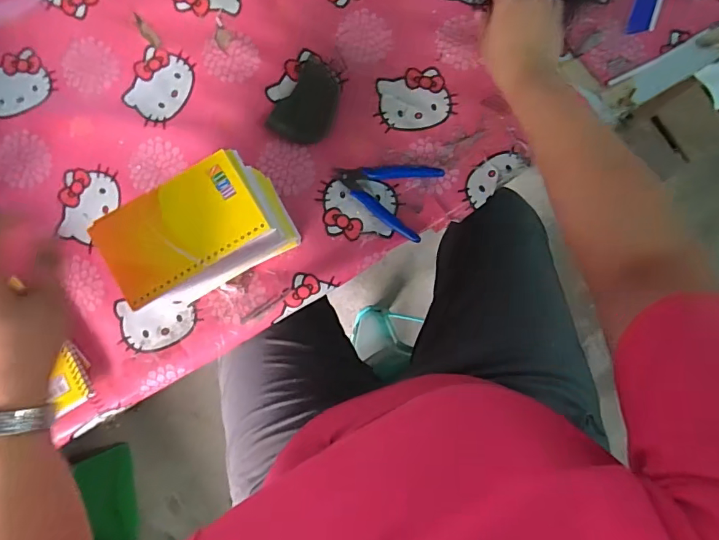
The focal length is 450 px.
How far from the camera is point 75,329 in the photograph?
508 millimetres

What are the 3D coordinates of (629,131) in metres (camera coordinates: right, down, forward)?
(0.653, -0.334, 1.022)

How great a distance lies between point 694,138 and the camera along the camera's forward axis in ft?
3.528

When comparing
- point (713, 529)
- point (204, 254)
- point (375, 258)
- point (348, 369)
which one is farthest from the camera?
point (348, 369)

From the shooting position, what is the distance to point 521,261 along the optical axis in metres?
0.559

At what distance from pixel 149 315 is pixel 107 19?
1.135 ft

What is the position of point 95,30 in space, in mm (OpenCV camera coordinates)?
(-302, -278, 541)

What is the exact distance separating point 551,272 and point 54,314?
0.507m

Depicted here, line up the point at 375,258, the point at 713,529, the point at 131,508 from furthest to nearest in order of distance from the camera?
1. the point at 131,508
2. the point at 375,258
3. the point at 713,529

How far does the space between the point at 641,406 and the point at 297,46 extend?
0.490 metres

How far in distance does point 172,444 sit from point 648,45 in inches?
50.63

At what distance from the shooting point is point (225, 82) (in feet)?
1.732

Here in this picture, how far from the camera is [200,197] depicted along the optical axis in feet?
1.261

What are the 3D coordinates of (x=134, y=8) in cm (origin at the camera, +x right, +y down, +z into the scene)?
(-25.7, -30.3, 53.6)

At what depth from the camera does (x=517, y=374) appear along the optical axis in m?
0.484

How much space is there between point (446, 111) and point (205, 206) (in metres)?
0.286

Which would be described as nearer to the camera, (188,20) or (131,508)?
(188,20)

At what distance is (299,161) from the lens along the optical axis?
20.06 inches

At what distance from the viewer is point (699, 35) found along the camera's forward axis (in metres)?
0.479

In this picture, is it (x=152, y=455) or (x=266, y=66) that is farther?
(x=152, y=455)

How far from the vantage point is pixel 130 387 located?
0.501 metres

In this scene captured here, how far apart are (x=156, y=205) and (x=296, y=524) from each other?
27.1 centimetres
